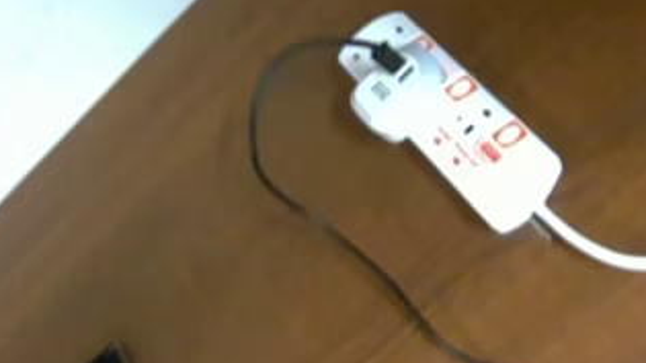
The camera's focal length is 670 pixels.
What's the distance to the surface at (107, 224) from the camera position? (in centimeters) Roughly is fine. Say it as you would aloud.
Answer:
Sixty-five centimetres.
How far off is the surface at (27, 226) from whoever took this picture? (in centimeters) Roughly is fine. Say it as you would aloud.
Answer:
Seventy centimetres.
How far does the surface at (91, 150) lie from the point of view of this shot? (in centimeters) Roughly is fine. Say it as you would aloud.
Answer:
Sixty-nine centimetres.
